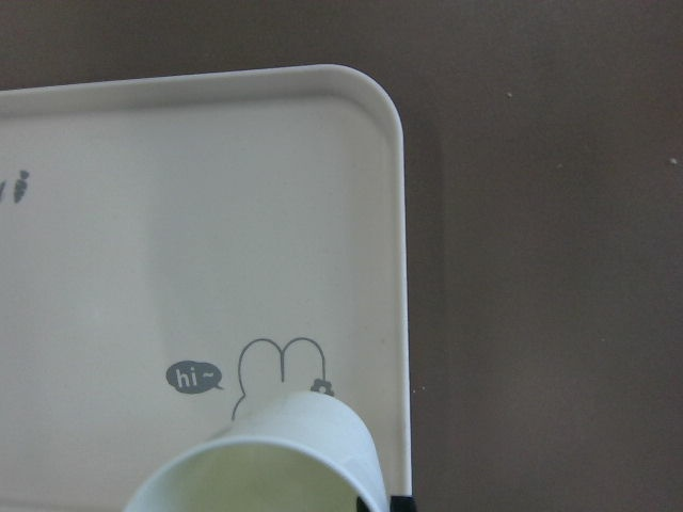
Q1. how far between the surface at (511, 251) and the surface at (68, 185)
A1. Approx. 218 millimetres.

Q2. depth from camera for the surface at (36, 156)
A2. Approx. 252 millimetres.

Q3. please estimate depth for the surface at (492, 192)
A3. Approx. 219 millimetres.

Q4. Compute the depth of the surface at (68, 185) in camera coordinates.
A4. Approx. 249 millimetres.

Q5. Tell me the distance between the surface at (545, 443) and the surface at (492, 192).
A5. Approx. 113 millimetres.

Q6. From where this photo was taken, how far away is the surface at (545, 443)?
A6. Approx. 217 millimetres.

